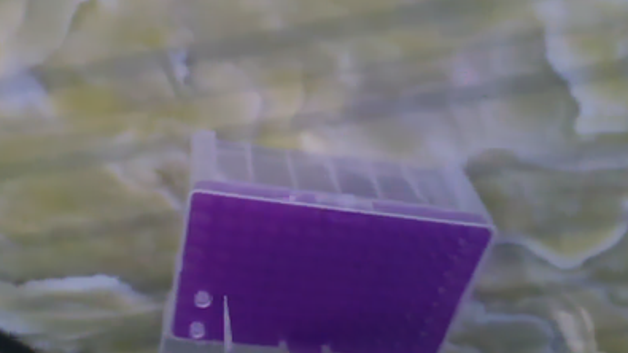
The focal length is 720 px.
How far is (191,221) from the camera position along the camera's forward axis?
0.901ft

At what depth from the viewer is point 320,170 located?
31.2 cm

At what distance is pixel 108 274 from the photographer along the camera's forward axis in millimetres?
344

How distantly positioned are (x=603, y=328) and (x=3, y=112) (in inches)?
12.58

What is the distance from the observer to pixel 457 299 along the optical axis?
311 mm

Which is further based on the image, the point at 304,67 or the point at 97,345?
the point at 97,345

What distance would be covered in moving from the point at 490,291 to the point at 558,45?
135 millimetres

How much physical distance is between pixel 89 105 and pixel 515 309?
0.239m

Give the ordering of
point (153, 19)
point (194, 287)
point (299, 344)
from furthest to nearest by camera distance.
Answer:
point (299, 344) > point (194, 287) > point (153, 19)

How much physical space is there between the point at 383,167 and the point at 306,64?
0.063 m

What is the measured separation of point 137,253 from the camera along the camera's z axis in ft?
1.112

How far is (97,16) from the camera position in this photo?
0.883ft

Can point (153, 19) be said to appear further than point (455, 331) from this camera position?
No

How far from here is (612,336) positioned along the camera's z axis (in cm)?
40.3

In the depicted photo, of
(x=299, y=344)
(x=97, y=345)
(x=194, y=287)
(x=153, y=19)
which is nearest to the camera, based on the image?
(x=153, y=19)

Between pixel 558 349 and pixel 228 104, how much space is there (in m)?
0.234

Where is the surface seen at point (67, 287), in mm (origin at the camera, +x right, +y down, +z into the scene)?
(-122, 55, 347)

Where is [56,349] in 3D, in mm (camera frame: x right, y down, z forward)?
(-136, 92, 371)

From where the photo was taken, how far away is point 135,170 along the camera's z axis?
1.021ft

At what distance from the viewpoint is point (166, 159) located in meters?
0.309

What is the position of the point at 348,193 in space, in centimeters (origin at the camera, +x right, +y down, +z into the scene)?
(1.5, 0.7, 30.4)

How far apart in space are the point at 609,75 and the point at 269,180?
14.6 cm

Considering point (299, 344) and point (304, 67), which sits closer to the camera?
point (304, 67)
